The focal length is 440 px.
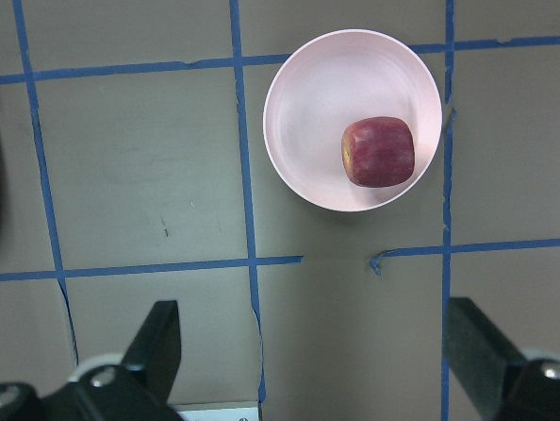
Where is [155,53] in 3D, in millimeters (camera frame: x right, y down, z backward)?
(-140, -176, -491)

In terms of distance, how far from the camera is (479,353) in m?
0.12

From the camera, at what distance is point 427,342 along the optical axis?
1.856 ft

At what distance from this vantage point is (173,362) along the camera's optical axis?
138 mm

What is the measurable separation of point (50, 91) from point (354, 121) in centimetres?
34.9

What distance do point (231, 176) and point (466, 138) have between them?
278 mm

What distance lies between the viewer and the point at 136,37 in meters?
0.49

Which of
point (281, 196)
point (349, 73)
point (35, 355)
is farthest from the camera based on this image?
point (35, 355)

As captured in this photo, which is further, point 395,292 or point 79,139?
point 395,292

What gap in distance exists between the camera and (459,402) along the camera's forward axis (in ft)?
1.92

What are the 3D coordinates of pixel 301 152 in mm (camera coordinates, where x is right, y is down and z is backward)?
(24, -67, -508)

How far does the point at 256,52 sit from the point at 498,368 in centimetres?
44.7

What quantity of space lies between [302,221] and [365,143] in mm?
135

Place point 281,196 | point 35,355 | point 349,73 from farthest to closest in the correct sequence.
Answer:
point 35,355
point 281,196
point 349,73

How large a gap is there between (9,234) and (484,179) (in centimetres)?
57.3

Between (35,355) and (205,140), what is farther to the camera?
(35,355)

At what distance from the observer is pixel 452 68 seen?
0.50 metres

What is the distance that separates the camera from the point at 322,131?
0.51m

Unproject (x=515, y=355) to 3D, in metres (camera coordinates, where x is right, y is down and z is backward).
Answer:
(0.058, 0.036, -0.109)

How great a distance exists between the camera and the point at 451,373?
575 millimetres

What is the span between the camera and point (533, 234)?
53.7 cm

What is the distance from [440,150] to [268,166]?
7.99 inches
